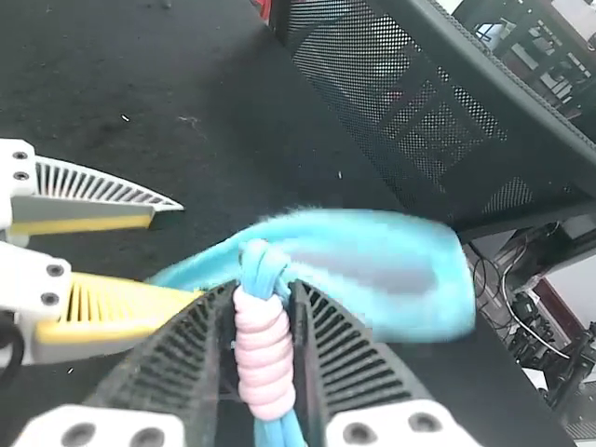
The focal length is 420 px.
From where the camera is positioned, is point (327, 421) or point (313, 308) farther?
point (313, 308)

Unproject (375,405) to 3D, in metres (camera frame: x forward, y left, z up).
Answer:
(0.084, -0.016, -0.037)

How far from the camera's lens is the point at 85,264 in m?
0.338

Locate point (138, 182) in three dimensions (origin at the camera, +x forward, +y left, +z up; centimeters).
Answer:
(39.0, 14.3, 3.4)

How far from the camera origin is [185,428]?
77 mm

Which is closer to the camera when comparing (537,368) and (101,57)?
(101,57)

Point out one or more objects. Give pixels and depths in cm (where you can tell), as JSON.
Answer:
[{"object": "black mesh rack", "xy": [419, 112]}, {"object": "black worktop", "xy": [141, 93], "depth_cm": 44.1}, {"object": "pouch", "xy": [372, 270]}, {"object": "blue cord", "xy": [256, 262]}]

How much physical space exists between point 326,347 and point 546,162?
1.308ft

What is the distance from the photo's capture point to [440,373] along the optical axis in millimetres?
420

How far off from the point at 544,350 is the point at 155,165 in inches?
47.63

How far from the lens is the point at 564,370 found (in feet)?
3.607

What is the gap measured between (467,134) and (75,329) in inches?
17.54

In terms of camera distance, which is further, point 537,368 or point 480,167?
point 537,368

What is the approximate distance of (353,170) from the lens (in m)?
0.509

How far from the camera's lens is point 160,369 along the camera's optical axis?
0.091 m

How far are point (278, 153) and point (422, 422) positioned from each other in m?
0.413

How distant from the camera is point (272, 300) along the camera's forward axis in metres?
0.127

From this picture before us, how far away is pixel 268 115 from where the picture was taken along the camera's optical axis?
1.636 feet
